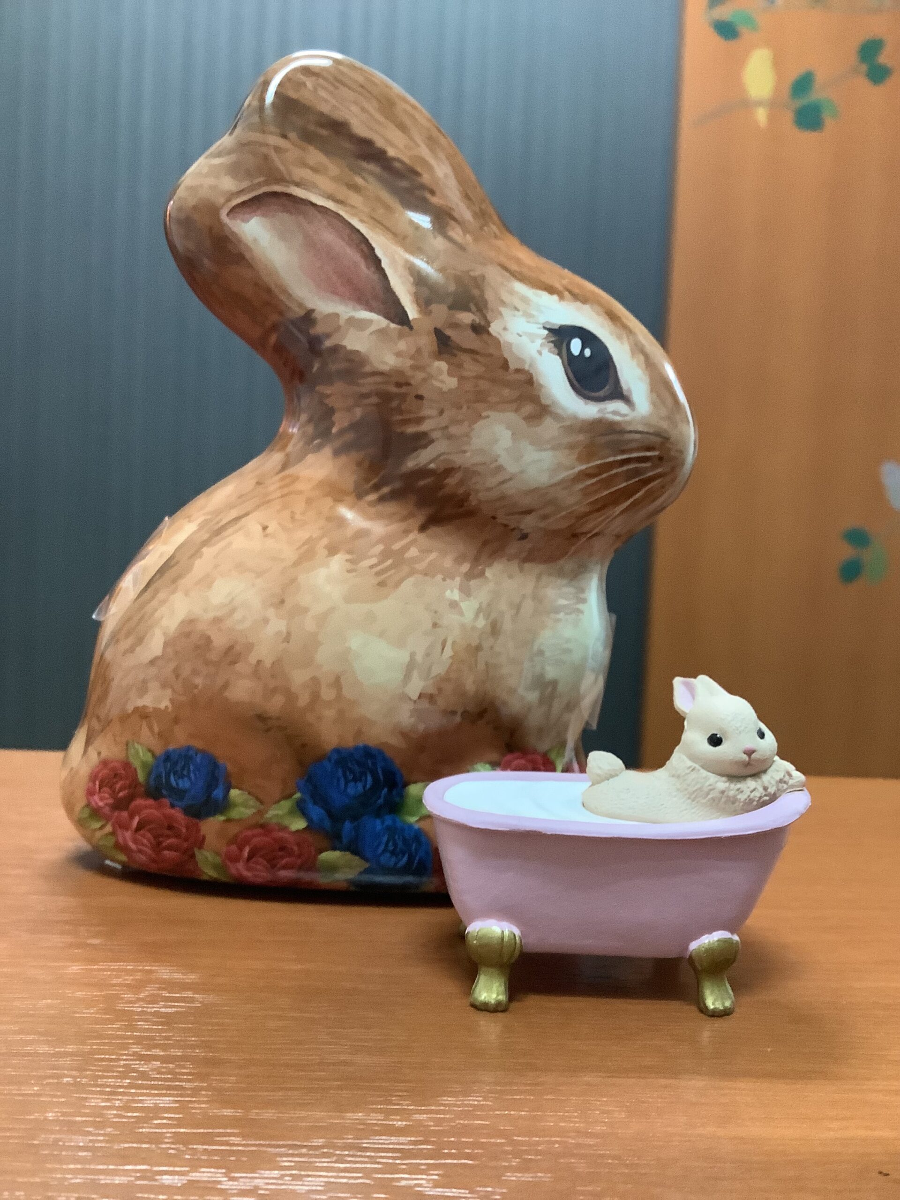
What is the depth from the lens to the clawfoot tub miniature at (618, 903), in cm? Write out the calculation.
Opposite edges: (423, 796), (811, 803)
Real size across the line of sight ≈ 5.4 cm
Apparent size = √((811 − 423)² + (803 − 796)²) = 388 px
Focal length ≈ 1080 px
Distance from the camera = focal length × real size / apparent size = 1080 × 5.4 / 388 = 15.0 cm
